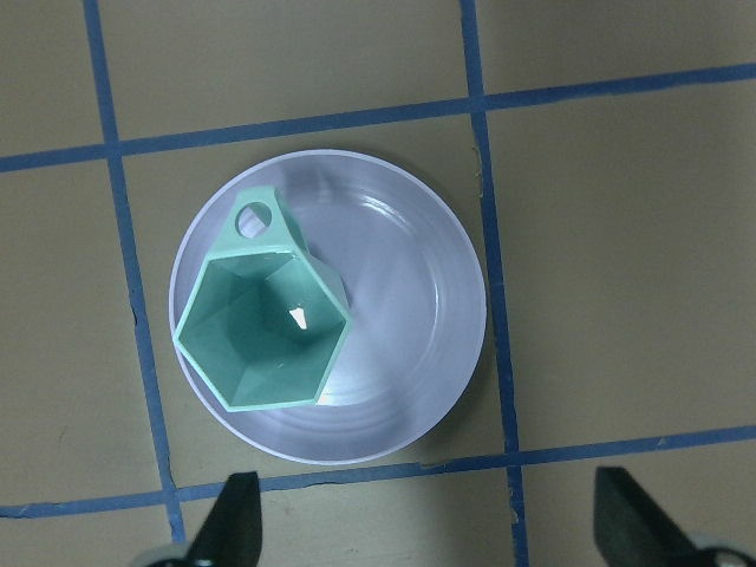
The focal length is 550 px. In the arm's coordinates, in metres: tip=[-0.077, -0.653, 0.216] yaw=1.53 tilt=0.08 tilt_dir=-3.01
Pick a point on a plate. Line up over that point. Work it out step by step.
Plate: pixel (371, 219)
Where the gripper would land: (406, 358)
Offset right in the image: about -0.022 m
Offset up in the image: about 0.093 m
Image right, in the arm's axes = (cos(yaw), sin(yaw)) = (cos(1.53), sin(1.53)) = (0.041, 0.999)
Image up, in the arm's axes = (-sin(yaw), cos(yaw)) = (-0.999, 0.041)
Move = offset right * image right + offset up * image up = -0.022 * (0.041, 0.999) + 0.093 * (-0.999, 0.041) = (-0.094, -0.018) m
Goal = tip + move = (-0.077, -0.653) + (-0.094, -0.018) = (-0.171, -0.671) m
Length of the move = sqrt((-0.094)^2 + (-0.018)^2) = 0.096 m
Lined up before moving (within 0.02 m)? 0.096 >= 0.02, so no
